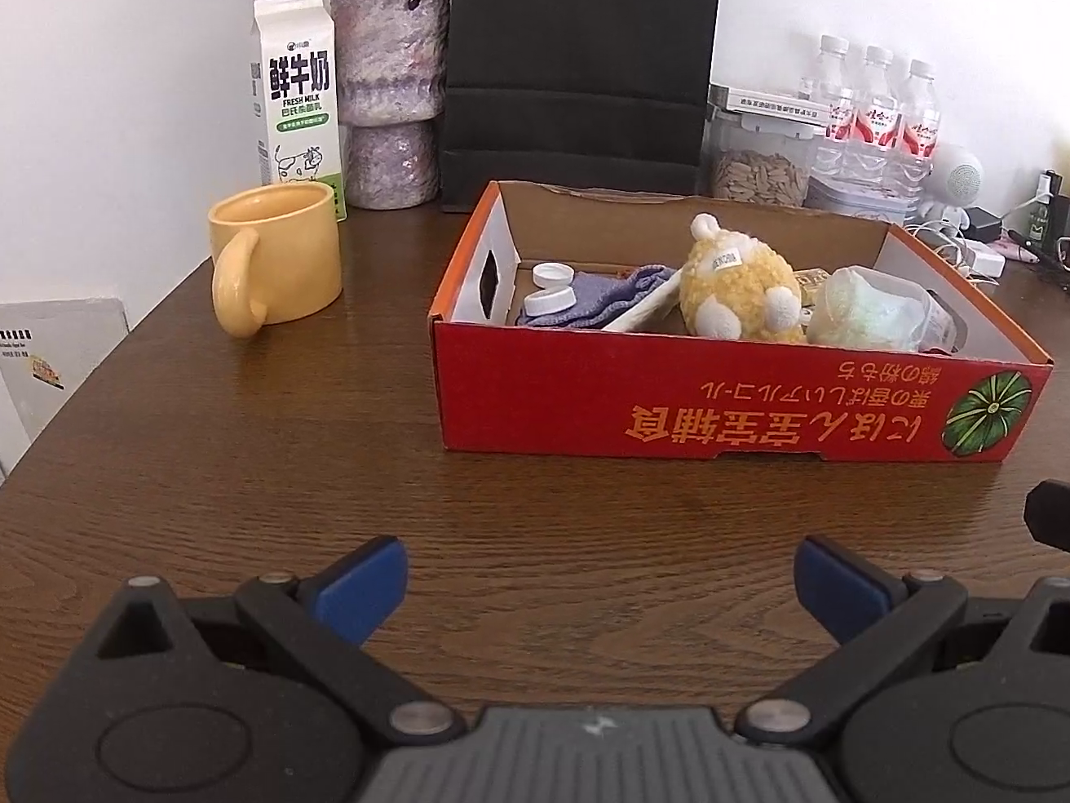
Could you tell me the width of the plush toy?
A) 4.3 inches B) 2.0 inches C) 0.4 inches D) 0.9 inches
B
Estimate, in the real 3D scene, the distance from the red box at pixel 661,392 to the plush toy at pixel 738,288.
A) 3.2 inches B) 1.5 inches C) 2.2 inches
C
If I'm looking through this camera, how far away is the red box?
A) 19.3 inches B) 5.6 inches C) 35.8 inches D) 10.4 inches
D
